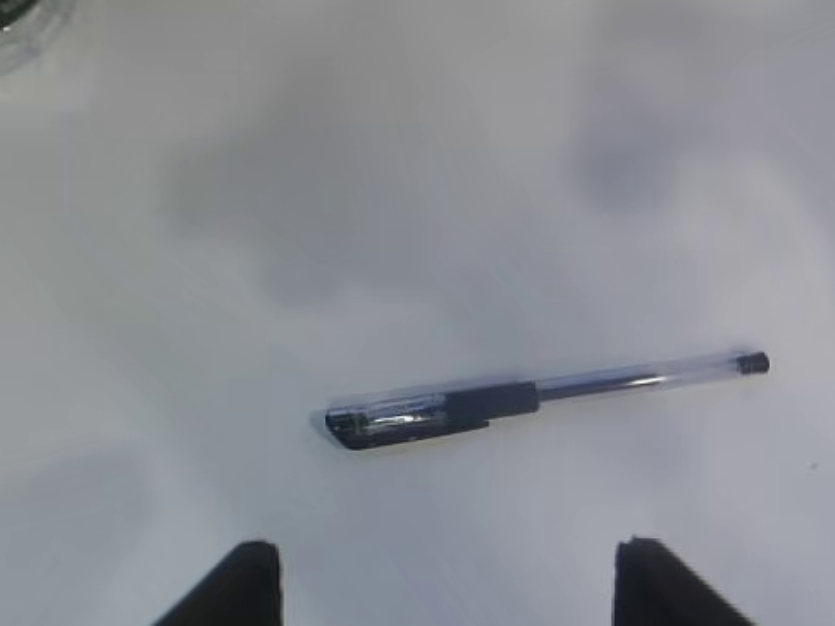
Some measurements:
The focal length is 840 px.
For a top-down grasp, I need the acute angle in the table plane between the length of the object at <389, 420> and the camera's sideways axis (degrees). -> About 9°
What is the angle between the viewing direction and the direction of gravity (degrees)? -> About 14°
